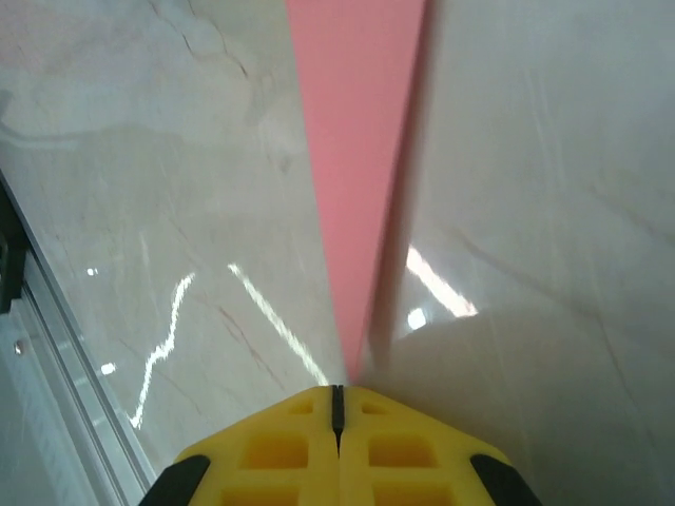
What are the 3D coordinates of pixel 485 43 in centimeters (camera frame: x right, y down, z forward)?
(2.5, -3.5, 6.7)

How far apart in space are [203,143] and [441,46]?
0.243ft

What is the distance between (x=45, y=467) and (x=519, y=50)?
33.7cm

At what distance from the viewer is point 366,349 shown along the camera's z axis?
0.296 feet

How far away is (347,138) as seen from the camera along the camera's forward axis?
0.283 ft

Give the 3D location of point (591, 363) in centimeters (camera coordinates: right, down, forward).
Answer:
(4.0, 1.7, 6.3)

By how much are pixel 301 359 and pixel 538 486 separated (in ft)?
0.184

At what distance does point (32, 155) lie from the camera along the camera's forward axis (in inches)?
8.61

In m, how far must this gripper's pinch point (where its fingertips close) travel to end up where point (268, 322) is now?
0.030

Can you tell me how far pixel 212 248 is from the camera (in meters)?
0.122

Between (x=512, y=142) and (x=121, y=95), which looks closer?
(x=512, y=142)

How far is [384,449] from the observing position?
2.80 inches

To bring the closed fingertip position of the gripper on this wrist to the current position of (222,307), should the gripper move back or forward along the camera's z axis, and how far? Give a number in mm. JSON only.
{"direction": "forward", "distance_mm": 30}

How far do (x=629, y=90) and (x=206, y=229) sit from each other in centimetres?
10.4

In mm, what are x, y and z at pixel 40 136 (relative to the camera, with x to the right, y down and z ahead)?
(-147, -60, 207)

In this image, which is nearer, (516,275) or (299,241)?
(516,275)

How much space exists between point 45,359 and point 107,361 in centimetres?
8.8

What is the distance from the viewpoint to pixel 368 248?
0.086 metres

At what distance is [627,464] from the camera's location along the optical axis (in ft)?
0.201

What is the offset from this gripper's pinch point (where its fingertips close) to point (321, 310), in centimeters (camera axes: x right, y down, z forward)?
(-0.4, -2.2, 0.5)

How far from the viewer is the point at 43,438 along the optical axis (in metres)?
0.259

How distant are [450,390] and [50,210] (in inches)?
8.59

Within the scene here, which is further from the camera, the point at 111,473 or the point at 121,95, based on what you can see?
the point at 111,473

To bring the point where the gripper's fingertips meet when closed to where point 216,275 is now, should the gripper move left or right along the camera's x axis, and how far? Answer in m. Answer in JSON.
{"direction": "left", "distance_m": 0.036}

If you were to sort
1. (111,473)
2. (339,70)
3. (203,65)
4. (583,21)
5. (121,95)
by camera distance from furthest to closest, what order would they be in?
(111,473)
(121,95)
(203,65)
(339,70)
(583,21)

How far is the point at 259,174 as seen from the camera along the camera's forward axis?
106 millimetres

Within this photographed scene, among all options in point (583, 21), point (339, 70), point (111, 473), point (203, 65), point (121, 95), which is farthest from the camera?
point (111, 473)
